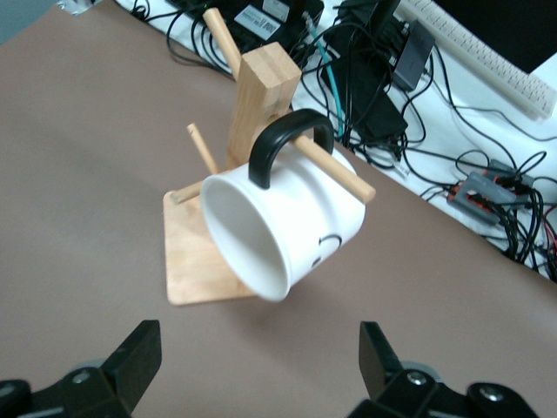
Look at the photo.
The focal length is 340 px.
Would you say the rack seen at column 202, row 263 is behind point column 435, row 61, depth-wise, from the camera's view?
no

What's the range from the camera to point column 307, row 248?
21.0 cm

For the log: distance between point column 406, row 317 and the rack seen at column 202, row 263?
31.4 cm

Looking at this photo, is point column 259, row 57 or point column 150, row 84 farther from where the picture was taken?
point column 150, row 84

